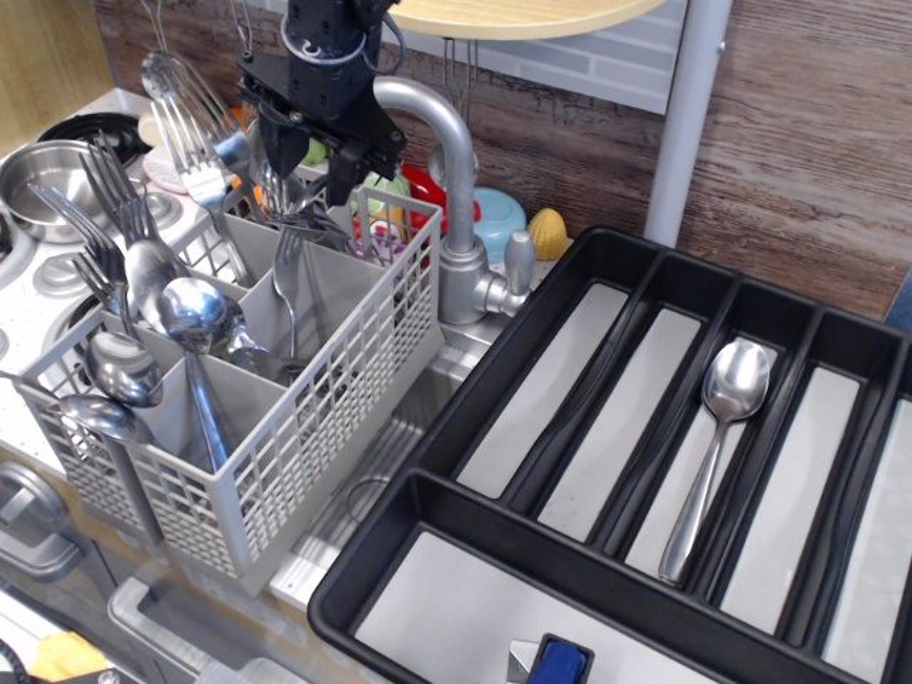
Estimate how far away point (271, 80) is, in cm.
45.8
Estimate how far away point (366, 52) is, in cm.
44.1
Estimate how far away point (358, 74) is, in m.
0.45
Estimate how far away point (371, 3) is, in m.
0.39
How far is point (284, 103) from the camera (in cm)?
47.0
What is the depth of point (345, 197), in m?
0.49
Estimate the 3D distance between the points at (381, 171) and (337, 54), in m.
0.08
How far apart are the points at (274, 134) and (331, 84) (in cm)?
6.4
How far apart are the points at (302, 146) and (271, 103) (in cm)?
4.9
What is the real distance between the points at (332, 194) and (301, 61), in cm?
9.7
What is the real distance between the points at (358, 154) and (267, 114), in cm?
5.5
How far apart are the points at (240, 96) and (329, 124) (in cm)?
6.6
